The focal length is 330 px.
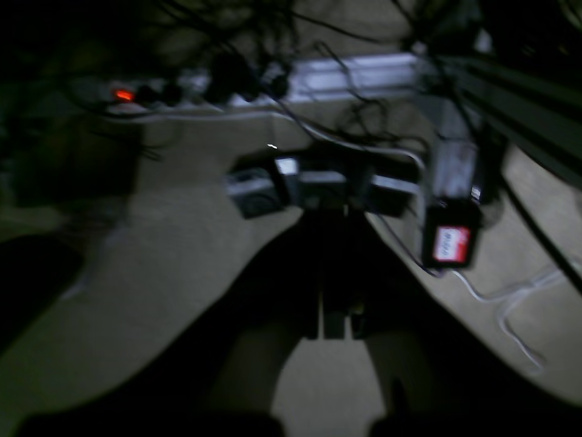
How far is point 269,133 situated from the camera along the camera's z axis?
0.59 metres

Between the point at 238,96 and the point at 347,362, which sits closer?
the point at 238,96

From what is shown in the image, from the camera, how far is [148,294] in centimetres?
79.6

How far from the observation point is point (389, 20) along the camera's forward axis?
1.606 feet

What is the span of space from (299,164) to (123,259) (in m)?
0.45

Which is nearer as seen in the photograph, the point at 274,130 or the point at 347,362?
the point at 274,130

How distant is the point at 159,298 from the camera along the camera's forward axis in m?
0.80

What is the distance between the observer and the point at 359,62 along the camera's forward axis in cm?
51.8

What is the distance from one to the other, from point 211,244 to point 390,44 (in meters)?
0.51

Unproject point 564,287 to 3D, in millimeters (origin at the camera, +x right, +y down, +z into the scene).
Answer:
(653, 165, 712)

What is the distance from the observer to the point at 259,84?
0.55m

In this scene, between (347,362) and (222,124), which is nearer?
(222,124)

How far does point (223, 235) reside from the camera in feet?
2.30

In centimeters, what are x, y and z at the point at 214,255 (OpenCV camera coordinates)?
(-16.1, 8.0, 72.9)

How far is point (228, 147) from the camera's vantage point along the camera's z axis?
2.024ft

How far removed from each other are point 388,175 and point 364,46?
22.1 centimetres

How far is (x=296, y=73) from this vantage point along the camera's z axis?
53.6 cm

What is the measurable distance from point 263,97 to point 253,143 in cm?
8.4

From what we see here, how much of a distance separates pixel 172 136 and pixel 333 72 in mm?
304

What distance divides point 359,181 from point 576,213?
47.8 centimetres

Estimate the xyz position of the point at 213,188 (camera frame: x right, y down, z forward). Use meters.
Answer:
(-0.147, -0.058, 0.659)
